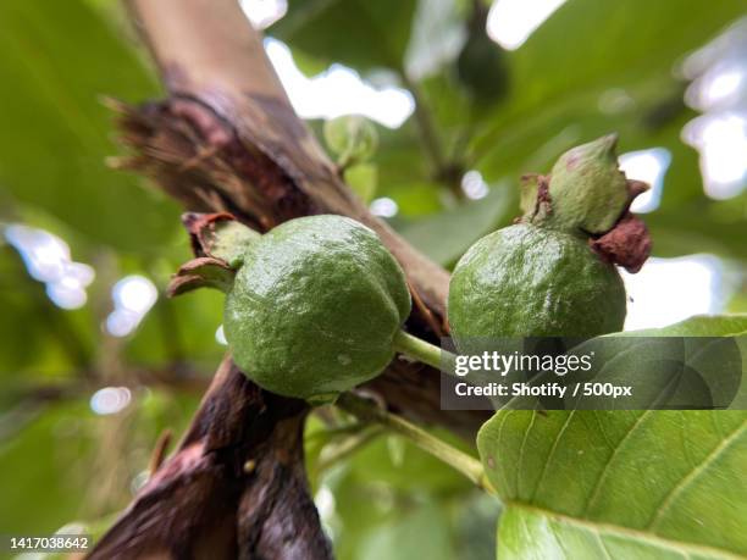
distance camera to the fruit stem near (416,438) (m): 0.181
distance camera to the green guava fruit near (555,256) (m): 0.152
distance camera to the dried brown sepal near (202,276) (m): 0.163
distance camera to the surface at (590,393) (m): 0.152
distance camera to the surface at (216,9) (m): 0.239
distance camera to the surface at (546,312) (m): 0.149
